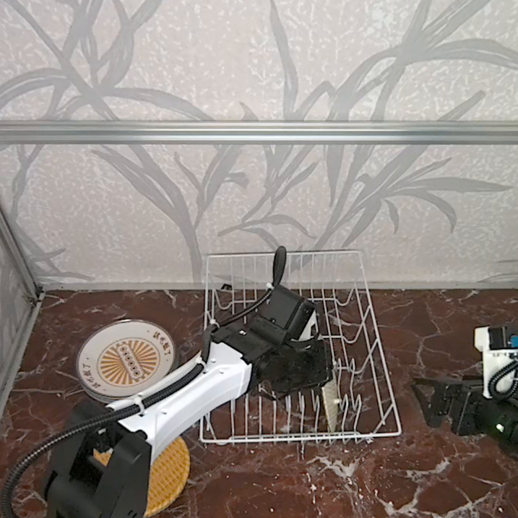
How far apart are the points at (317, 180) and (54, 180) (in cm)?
52.5
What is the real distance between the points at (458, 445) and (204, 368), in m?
0.595
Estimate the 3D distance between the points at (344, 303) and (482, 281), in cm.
35.8
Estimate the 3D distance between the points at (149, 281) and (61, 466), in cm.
79.3
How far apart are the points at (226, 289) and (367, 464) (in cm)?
53.0
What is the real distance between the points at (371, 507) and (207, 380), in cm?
46.8
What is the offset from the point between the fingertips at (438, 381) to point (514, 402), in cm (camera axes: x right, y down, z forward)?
5.6, 1.6, -11.8
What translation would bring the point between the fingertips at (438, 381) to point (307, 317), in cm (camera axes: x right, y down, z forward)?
-19.4, -9.2, -3.5
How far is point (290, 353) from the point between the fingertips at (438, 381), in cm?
21.9
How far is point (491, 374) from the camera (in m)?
0.666
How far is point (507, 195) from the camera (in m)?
1.102
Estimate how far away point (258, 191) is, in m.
1.088
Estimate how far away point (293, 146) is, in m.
1.014
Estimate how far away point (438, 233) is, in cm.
118.0
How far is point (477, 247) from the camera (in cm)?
121.0
